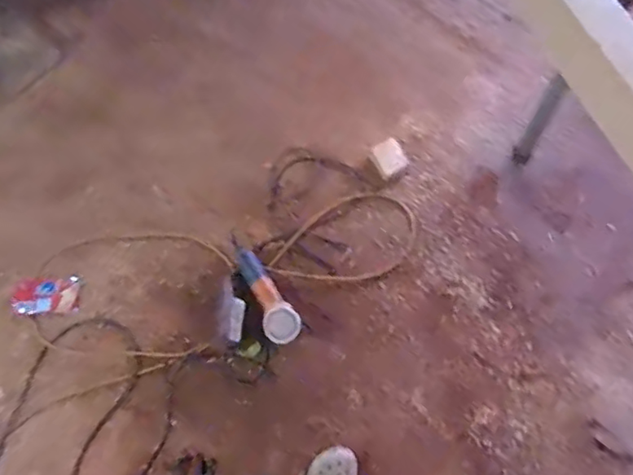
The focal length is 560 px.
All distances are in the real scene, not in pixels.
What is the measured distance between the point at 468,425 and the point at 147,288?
855 millimetres

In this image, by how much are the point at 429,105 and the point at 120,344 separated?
3.375 feet

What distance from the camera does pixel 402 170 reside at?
1.506m

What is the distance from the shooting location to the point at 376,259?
57.28 inches

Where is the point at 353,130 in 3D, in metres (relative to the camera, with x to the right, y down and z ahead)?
(0.102, -0.290, 1.527)

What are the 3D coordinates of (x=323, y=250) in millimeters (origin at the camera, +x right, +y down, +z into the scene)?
(17, 34, 1469)

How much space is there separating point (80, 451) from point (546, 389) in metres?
1.104

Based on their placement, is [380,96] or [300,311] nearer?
[300,311]

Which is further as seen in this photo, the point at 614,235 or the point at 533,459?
the point at 614,235

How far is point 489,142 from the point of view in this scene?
4.979 ft

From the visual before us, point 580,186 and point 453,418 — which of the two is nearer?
point 453,418

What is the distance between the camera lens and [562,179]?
144.7 cm

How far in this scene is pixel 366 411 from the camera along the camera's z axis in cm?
133.3

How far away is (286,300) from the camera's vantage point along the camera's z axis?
4.625ft

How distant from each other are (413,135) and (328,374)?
671 millimetres

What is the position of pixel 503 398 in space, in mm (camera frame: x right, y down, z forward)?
(439, 380, 1321)

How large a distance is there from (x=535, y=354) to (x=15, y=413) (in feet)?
4.091

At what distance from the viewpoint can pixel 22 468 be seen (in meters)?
1.313

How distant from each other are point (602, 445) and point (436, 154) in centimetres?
80.0

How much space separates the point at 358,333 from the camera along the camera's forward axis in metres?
1.396

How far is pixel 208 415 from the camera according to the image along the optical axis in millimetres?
1344
